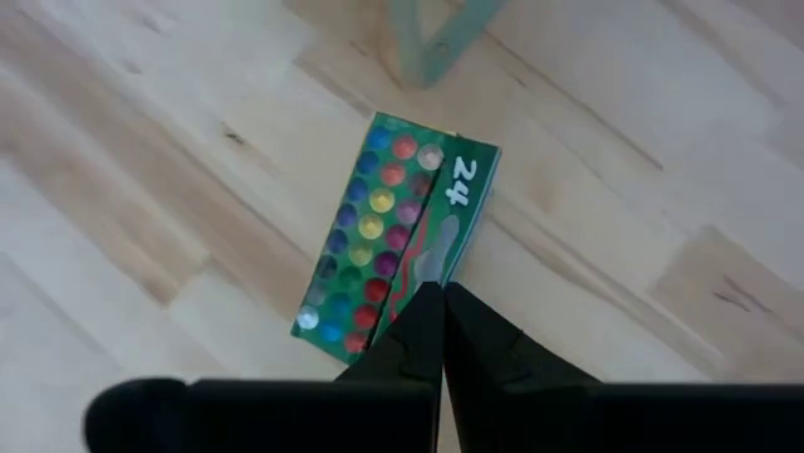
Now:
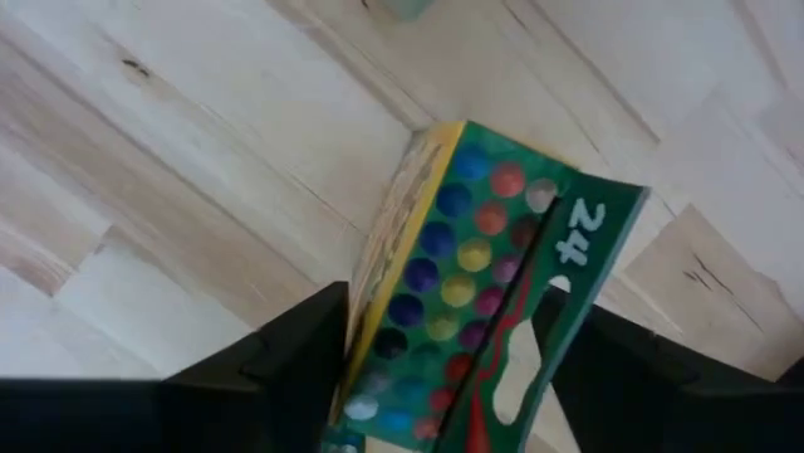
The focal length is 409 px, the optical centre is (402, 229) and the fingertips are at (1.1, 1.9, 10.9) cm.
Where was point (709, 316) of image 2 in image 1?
[750, 336]
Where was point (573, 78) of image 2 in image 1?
[572, 121]
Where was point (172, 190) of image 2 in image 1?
[252, 226]
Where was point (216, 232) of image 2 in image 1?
[284, 259]
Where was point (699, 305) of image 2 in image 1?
[736, 325]
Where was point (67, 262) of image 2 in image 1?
[176, 280]
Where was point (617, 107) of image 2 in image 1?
[616, 141]
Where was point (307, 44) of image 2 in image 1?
[353, 114]
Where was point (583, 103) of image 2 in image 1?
[583, 141]
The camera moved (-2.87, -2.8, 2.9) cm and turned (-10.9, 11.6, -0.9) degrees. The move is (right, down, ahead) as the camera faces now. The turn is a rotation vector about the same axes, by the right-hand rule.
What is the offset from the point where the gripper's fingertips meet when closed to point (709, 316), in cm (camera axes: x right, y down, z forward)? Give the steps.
Same point in image 1: (750, 336)
Lens distortion: small
Without the rotation = (750, 336) rotated by (10.9, -11.6, 0.9) degrees = (619, 251)
Shift in x = 619 − 709 = -90 px
Pixels from centre = 619 − 402 = 217 px
Depth = (focal length × move right − pixels from centre × move ahead) ÷ shift = (409 × (-2.87) − 217 × 2.9) ÷ (-90) = (-1173.83 − 629.3) ÷ (-90) = -1803.13 ÷ (-90) = 20.0 cm
Right of the camera ≈ 15.2 cm
Down from the camera ≈ 4.3 cm
From the fingertips = (right, down, depth) − fingertips = (15.2, 4.3, 20.0) − (1.1, 1.9, 10.9) = (14.1, 2.4, 9.1) cm
Between the fingers? no
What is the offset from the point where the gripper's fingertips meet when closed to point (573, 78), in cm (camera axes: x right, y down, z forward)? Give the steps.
Same point in image 1: (572, 121)
Lens distortion: small
Without the rotation = (572, 121) rotated by (10.9, -11.6, 0.9) degrees = (491, 44)
Shift in x = 491 − 573 = -82 px
Pixels from centre = 491 − 402 = 89 px
Depth = (focal length × move right − pixels from centre × move ahead) ÷ shift = (409 × (-2.87) − 89 × 2.9) ÷ (-82) = (-1173.83 − 258.1) ÷ (-82) = -1431.93 ÷ (-82) = 17.5 cm
Right of the camera = (x − centre x) × depth ÷ focal length = (573 − 402) × 17.5 ÷ 409 = 7.3 cm
Down from the camera = (y − centre y) × depth ÷ focal length = (78 − 229) × 17.5 ÷ 409 = -6.5 cm
From the fingertips = (right, down, depth) − fingertips = (7.3, -6.5, 17.5) − (1.1, 1.9, 10.9) = (6.2, -8.4, 6.6) cm
Between the fingers? no
